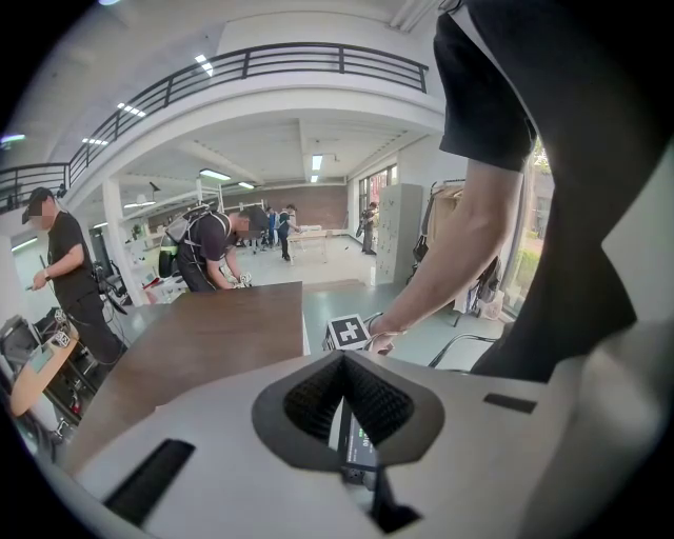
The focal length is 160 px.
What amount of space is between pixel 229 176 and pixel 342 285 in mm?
3833

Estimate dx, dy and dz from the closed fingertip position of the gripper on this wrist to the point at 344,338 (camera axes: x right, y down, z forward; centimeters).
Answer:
(0.1, 6.4, 14.9)

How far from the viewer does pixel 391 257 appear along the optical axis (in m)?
2.845

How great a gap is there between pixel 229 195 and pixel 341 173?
3.871 meters

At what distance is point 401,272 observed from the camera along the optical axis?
2823mm

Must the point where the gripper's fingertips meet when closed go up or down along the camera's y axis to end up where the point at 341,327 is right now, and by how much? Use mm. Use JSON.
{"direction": "down", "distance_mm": 51}

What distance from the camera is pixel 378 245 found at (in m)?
3.301

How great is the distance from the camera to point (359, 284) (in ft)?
9.577

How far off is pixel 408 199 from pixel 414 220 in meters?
0.374

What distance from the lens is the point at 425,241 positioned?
1.954 metres

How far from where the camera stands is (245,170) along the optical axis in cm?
368.9

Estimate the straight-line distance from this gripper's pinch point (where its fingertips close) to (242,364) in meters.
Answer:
0.479

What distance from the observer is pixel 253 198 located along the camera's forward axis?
463.0 cm

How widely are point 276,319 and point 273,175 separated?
17.912 ft

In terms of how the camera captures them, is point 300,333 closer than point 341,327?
No

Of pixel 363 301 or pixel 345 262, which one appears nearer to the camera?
pixel 363 301

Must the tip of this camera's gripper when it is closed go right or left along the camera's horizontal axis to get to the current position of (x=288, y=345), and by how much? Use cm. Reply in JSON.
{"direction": "left", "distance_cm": 17.9}

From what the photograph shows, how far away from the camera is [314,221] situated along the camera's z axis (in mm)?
5303

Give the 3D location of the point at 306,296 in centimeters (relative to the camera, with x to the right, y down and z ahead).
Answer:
(-54.8, 44.4, 260.2)

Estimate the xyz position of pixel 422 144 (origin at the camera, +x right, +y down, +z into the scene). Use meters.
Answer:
(1.365, -2.065, 2.045)

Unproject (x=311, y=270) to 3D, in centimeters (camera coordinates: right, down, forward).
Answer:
(-67.7, 0.4, 372.2)

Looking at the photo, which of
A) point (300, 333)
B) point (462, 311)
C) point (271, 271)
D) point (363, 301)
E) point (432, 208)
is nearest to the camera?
point (300, 333)

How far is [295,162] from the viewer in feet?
12.736

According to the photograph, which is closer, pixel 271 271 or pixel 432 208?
pixel 432 208

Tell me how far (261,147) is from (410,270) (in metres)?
3.890

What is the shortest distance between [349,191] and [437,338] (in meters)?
5.053

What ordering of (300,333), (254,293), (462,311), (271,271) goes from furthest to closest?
1. (271,271)
2. (462,311)
3. (254,293)
4. (300,333)
